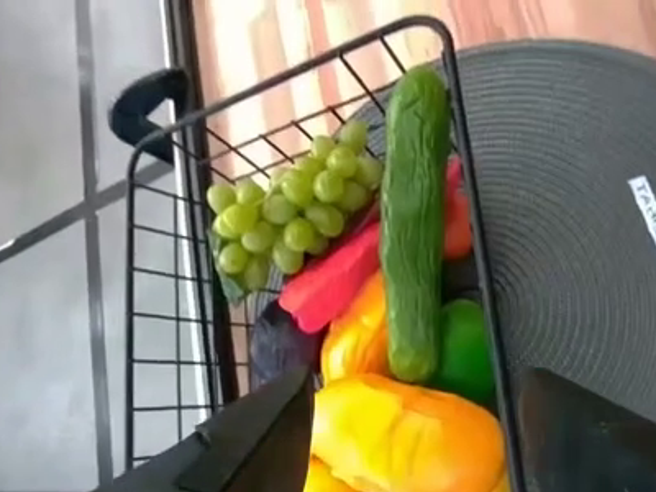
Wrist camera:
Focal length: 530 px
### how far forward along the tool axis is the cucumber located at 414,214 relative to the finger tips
about 17 cm

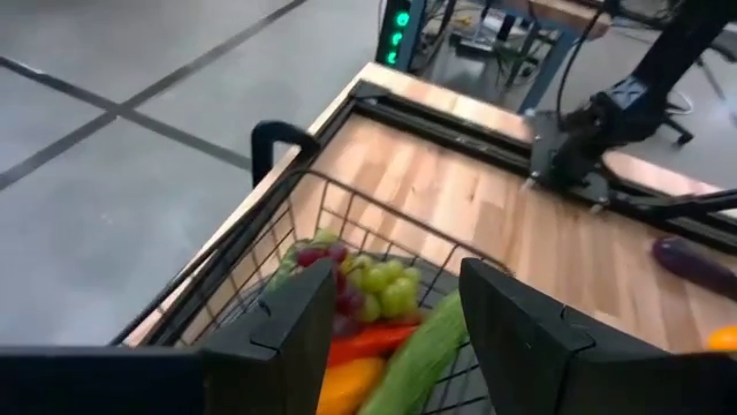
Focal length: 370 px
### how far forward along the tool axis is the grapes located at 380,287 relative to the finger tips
about 17 cm

